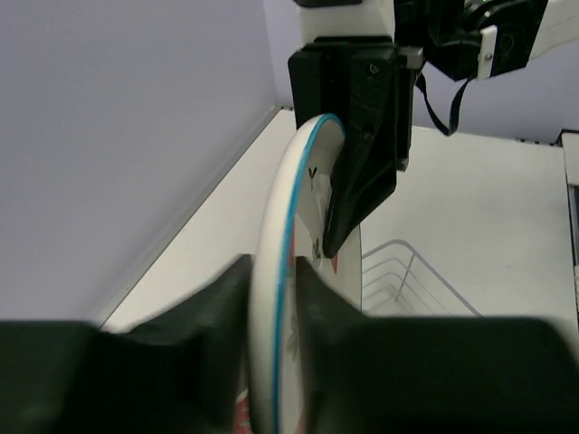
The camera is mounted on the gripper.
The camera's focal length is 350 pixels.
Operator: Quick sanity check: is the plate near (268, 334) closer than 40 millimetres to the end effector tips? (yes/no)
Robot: No
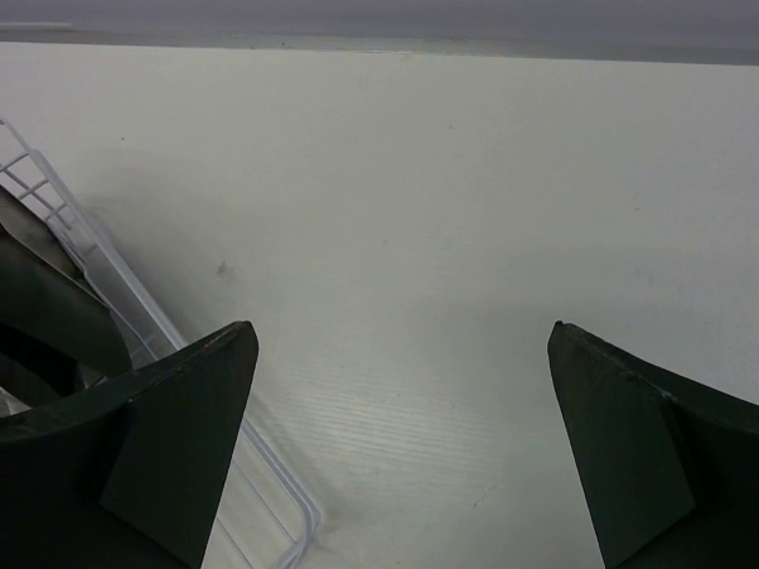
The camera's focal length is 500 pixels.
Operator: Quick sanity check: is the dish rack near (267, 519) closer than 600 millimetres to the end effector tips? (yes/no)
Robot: Yes
